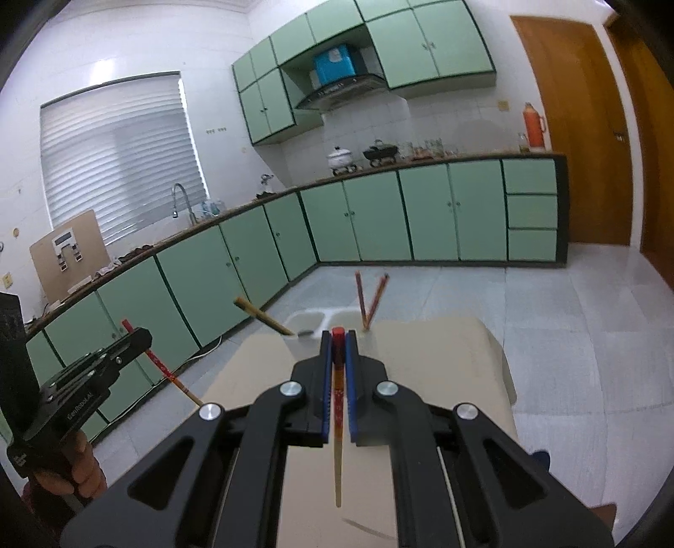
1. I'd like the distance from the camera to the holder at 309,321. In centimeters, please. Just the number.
44.7
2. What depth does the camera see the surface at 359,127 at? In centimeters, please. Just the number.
215.3
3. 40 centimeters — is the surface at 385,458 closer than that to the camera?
Yes.
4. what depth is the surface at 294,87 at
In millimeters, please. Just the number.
1933
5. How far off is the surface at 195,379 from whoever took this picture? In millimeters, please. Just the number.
1308
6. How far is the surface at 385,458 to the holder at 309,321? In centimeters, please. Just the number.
26.0
